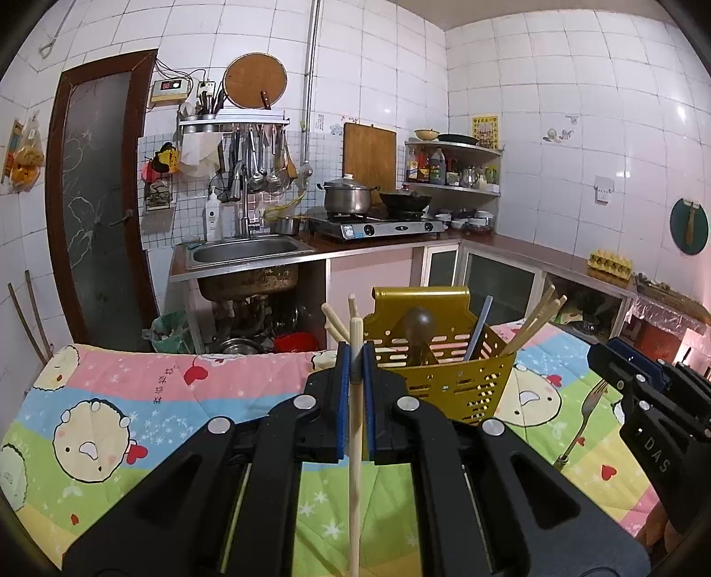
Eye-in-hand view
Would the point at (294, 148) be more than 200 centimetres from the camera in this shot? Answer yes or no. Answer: No
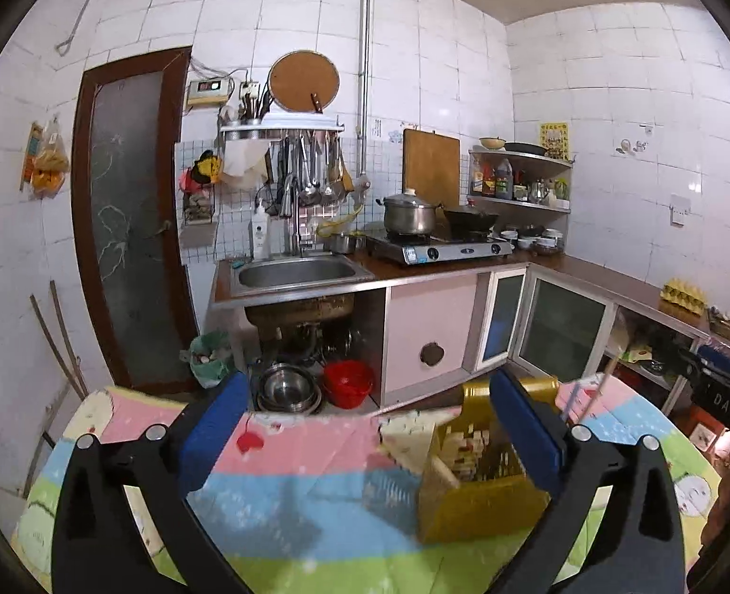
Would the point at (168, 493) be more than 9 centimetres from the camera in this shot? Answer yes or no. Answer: No
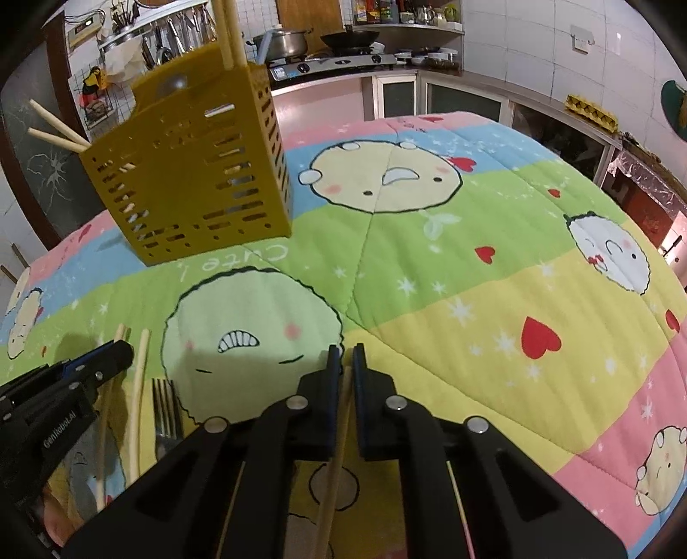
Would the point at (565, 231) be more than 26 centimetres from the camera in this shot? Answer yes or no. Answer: No
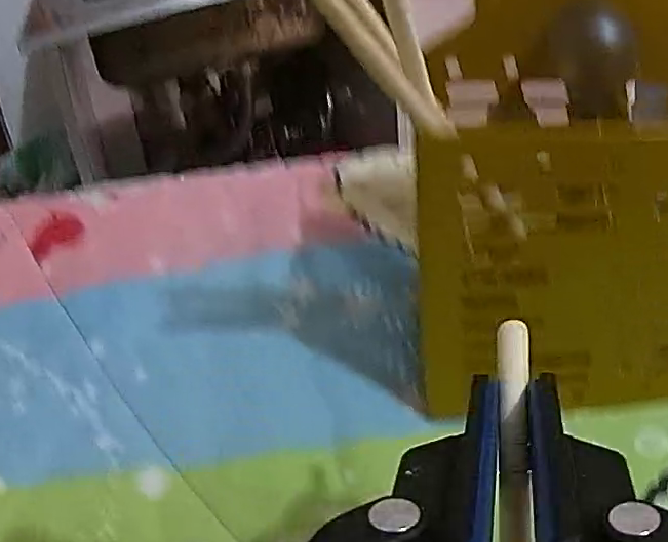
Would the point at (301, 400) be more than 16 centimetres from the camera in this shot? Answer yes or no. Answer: Yes
